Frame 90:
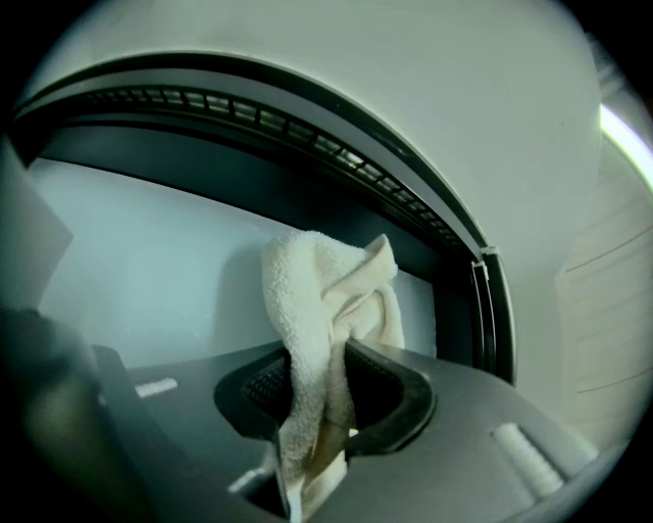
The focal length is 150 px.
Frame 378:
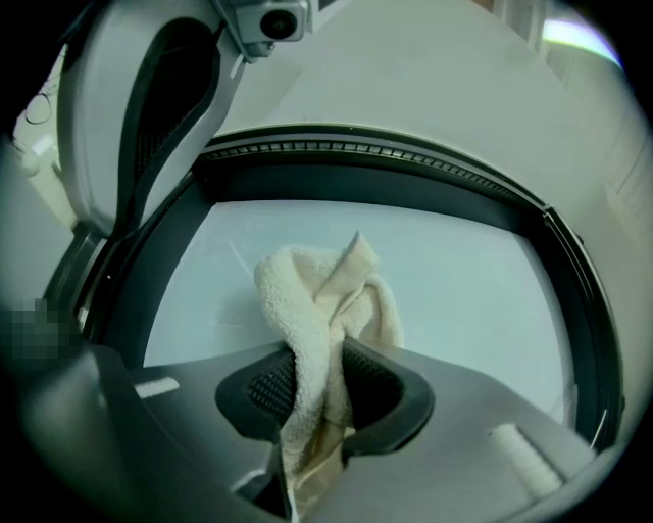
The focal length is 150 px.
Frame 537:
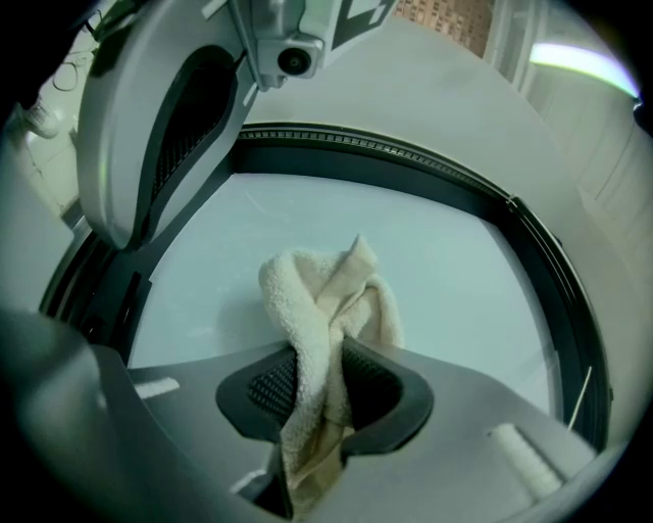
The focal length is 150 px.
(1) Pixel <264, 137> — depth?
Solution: 0.240 m
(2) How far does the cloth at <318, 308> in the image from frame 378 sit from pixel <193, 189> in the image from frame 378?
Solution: 0.244 m
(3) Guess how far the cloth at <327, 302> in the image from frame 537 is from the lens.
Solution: 0.115 m
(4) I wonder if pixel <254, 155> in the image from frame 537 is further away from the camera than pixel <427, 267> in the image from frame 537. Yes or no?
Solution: Yes
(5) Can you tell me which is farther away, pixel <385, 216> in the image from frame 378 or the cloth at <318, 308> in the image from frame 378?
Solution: Pixel <385, 216> in the image from frame 378
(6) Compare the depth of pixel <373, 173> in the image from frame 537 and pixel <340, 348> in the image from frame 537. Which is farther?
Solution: Pixel <373, 173> in the image from frame 537
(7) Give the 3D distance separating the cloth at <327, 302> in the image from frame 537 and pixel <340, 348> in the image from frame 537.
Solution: 0.036 m
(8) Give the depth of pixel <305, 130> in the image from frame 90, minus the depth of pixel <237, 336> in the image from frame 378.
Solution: -0.056 m
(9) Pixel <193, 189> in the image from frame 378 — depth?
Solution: 0.173 m
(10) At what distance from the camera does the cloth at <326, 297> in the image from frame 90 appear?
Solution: 0.100 m
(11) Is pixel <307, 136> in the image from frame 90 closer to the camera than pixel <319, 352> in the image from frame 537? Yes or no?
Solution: Yes
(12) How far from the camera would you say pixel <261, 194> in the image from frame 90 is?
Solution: 0.107 m
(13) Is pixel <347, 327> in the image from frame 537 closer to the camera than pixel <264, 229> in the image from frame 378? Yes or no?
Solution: Yes
